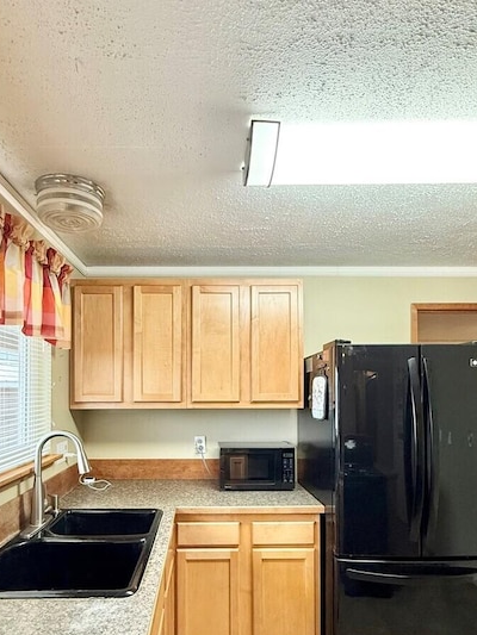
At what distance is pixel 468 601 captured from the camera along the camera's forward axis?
195 centimetres

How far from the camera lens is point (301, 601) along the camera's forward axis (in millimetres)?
2127

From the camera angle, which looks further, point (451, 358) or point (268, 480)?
point (268, 480)

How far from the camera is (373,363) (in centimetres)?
213

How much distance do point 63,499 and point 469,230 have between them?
8.57 ft

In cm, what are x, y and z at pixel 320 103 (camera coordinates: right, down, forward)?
(22, -59, 142)

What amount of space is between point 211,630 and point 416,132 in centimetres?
236

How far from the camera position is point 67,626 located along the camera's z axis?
97cm

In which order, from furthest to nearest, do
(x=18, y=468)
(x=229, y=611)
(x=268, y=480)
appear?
1. (x=268, y=480)
2. (x=229, y=611)
3. (x=18, y=468)

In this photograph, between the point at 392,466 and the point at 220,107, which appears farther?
the point at 392,466

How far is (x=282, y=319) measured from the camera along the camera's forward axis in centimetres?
277

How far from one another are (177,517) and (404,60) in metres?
2.02

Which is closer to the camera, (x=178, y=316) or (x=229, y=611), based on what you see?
(x=229, y=611)

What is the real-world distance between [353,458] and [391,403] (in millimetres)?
313

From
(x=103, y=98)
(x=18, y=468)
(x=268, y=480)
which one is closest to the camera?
(x=103, y=98)

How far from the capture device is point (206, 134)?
152cm

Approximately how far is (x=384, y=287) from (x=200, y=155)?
1942 millimetres

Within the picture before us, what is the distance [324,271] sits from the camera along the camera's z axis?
3142 millimetres

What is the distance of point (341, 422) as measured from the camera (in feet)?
6.89

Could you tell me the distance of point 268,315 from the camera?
277 cm

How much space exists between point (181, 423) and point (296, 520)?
104 cm

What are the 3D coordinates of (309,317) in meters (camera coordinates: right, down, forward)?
(0.47, 0.03, 3.11)

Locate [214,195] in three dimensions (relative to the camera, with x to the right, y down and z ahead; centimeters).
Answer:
(-11, -49, 197)
